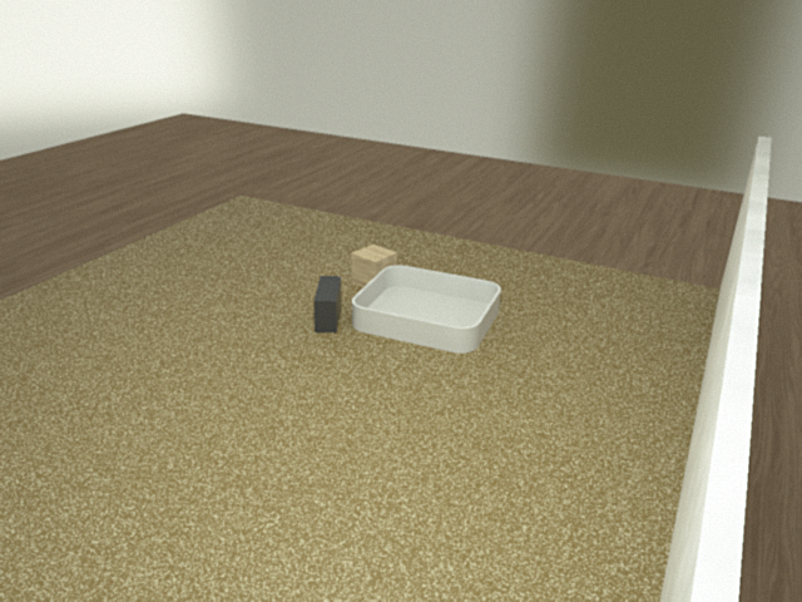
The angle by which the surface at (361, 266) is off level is 90 degrees.
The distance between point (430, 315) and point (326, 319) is 18.6cm.
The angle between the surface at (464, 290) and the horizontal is 90 degrees.
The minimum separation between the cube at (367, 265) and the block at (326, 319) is 8.2cm.
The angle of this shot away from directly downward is 63 degrees.
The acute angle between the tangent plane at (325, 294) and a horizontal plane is 0 degrees.
